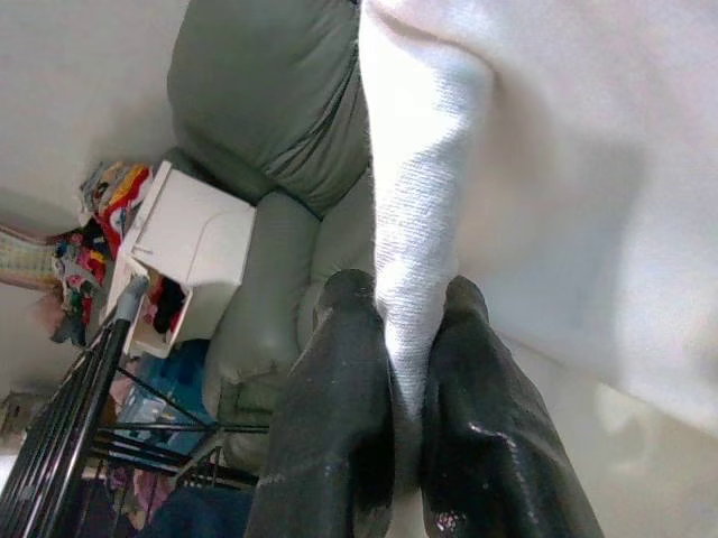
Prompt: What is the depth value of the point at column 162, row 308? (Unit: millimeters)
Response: 1170 millimeters

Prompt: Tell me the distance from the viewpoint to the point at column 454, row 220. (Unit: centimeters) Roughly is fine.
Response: 6 centimeters

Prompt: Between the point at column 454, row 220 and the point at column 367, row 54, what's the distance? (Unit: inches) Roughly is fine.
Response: 1 inch

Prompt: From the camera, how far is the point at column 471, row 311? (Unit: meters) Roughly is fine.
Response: 0.07 meters

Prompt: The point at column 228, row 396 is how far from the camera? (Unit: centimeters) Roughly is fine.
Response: 108 centimeters

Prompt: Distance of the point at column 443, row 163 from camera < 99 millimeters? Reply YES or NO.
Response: YES

